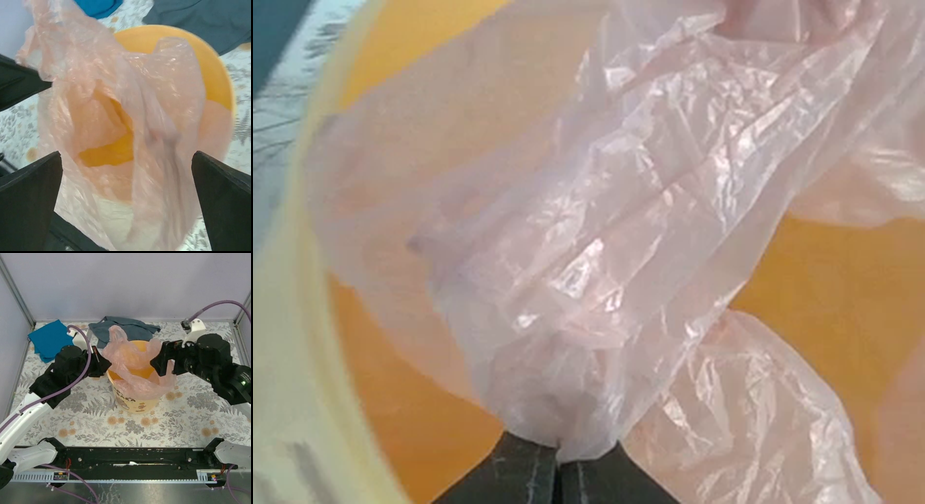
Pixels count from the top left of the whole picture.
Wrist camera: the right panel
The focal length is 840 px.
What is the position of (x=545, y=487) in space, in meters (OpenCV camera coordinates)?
(-0.005, 0.027, 0.097)

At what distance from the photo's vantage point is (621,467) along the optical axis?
10.2cm

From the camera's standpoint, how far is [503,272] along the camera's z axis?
4.43 inches

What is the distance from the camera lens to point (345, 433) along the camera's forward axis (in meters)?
0.177

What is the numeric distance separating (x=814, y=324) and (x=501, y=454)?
0.198 m

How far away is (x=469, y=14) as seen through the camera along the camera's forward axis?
0.231m

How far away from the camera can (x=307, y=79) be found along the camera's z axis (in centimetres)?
45.1

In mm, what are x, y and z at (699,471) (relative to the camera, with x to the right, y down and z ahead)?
(20, 41, 154)

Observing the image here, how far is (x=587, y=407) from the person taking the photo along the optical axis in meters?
0.110

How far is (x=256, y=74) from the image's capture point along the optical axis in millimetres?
434

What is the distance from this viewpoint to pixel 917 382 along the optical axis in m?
0.266
